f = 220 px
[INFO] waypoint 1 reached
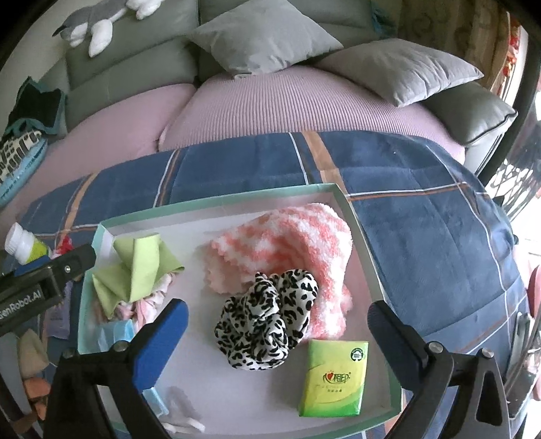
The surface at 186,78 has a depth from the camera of sixty-nine centimetres.
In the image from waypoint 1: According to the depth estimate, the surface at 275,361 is twelve centimetres from the camera.
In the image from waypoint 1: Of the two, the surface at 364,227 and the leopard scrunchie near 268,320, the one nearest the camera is the leopard scrunchie near 268,320.
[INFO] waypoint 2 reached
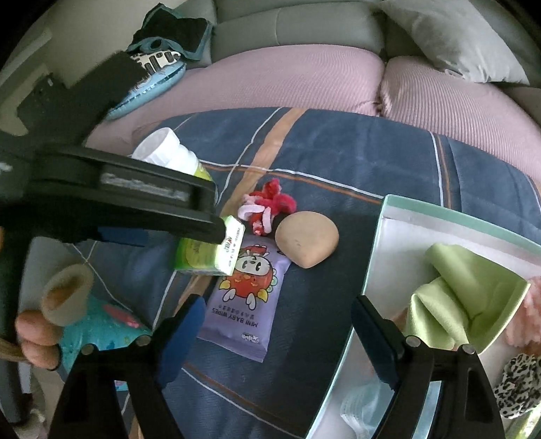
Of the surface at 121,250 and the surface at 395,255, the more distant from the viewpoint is the surface at 121,250.
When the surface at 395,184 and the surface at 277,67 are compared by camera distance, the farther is the surface at 277,67.
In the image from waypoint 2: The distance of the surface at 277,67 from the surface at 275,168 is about forty-one centimetres.
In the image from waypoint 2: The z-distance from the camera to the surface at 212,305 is sixteen centimetres.
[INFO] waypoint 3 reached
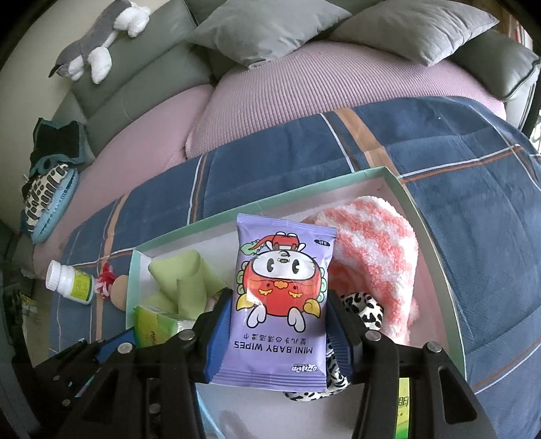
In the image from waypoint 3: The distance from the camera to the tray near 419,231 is thirteen centimetres.
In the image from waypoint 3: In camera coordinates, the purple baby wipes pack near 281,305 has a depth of ten centimetres.
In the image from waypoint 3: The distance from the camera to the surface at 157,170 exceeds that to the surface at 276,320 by thirty-one centimetres.
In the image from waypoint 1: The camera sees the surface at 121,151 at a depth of thirty-nine centimetres.
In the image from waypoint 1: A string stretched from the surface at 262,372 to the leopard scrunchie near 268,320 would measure six centimetres.
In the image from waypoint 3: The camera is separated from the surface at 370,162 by twenty centimetres.
